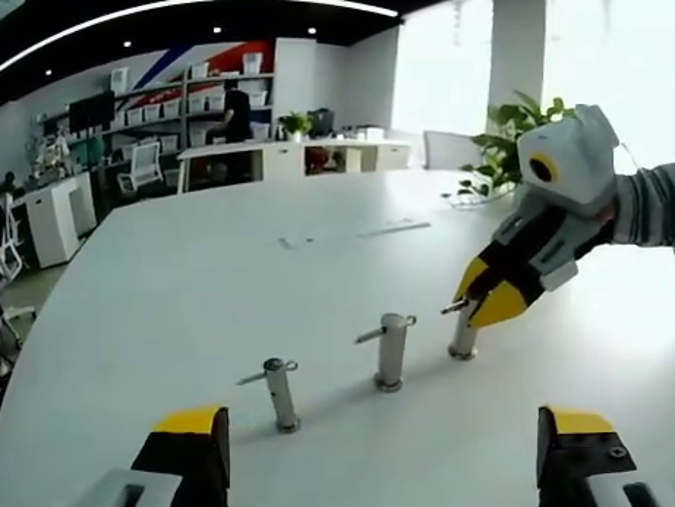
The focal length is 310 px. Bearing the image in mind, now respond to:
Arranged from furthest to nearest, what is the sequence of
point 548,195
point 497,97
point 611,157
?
point 497,97 → point 548,195 → point 611,157

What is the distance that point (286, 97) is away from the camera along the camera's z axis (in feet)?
15.977

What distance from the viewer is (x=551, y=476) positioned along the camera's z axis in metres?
0.056

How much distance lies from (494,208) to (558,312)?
519mm

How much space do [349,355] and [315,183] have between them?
0.784 m

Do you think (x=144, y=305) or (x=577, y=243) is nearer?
(x=577, y=243)

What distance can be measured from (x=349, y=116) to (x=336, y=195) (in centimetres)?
512.3

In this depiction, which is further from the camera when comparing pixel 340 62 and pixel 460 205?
pixel 340 62

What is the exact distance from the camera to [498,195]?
0.907 m

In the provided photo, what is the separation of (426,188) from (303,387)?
2.839ft

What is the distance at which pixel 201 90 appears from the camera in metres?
4.255

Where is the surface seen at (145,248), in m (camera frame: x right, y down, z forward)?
(-0.367, -0.016, 0.510)

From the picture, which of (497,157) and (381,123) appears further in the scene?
(381,123)

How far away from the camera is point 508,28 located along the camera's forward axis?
2.059m

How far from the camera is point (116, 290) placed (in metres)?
0.368

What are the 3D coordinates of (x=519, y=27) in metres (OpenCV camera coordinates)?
(1.589, -2.195, 1.960)

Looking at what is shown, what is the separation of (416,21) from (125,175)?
4.523 m

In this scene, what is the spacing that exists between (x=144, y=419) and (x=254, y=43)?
5.931 metres

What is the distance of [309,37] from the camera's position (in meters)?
4.654

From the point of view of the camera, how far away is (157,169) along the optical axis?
363.2cm

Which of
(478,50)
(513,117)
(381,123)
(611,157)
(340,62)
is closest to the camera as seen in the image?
(611,157)

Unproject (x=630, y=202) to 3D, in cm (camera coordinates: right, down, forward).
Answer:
(24.1, -4.9, 17.0)

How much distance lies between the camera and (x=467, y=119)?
3.047 m
